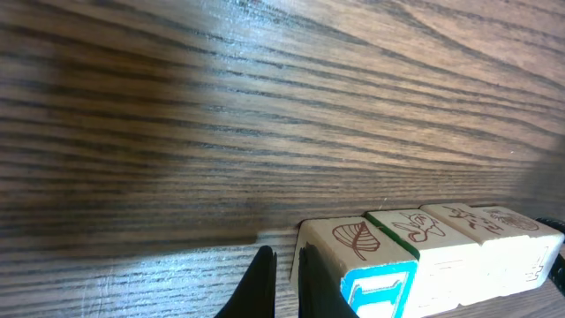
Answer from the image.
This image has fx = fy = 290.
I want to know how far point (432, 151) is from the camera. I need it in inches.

The depth is 4.9 inches.

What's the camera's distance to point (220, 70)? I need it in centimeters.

I'd say 8.2 centimeters.

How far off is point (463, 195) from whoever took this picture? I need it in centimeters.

I'd estimate 14.1 centimeters.

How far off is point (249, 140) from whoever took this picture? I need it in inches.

It's 3.6 inches away.

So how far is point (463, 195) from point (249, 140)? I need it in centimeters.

It's about 11.4 centimeters.

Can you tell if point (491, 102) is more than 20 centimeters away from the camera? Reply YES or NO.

NO

